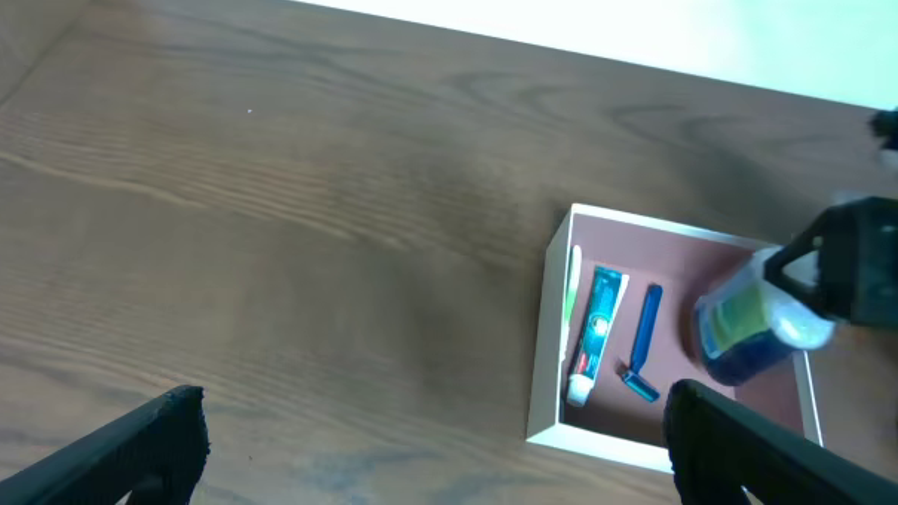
Query: How much reach is still needed along the approach axis to get level with the blue razor seen at (638, 385)?
[A] 0.520 m
[B] 0.259 m
[C] 1.044 m
Result: B
